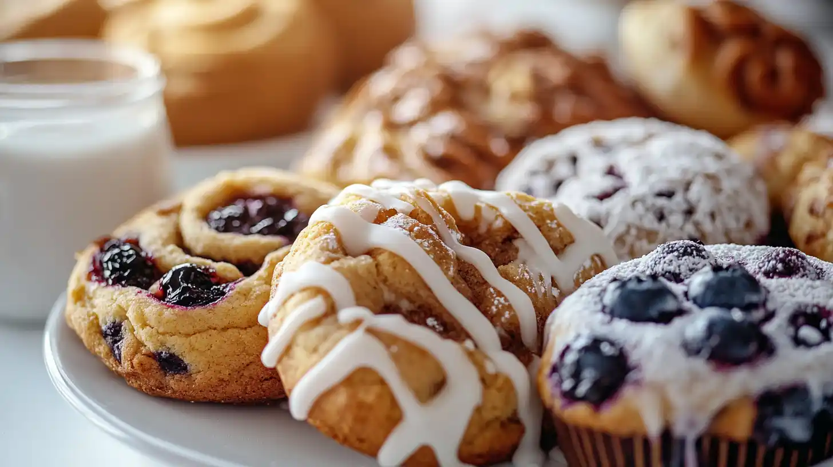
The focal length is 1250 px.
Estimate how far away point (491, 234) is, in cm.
30.9
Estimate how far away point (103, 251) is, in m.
0.329
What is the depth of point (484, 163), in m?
0.403
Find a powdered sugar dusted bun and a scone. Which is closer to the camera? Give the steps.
Powdered sugar dusted bun: at (645, 183), depth ≈ 34.0 cm
Scone: at (461, 109), depth ≈ 42.8 cm
Comparison: 34.0 < 42.8
Closer: powdered sugar dusted bun
